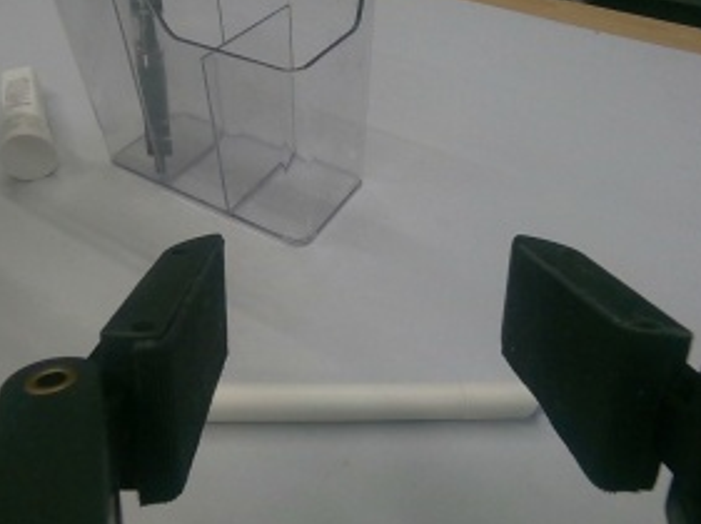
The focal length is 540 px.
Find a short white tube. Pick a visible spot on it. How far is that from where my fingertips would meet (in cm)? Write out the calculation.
Where the fingertips would meet: pixel (350, 270), depth ~ 11.2 cm
Short white tube: pixel (26, 123), depth ~ 27.6 cm
Forward = object depth - fingertip depth = 27.6 - 11.2 = 16.4 cm
Right of the fingertips ~ -15.3 cm
Down from the fingertips ~ -6.6 cm
Distance = sqrt(forward**2 + right**2 + down**2) = sqrt(16.4**2 + (-15.3)**2 + (-6.6)**2) = 23.4 cm
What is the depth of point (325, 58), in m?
0.192
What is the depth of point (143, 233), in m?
0.254
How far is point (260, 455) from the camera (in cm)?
17.8
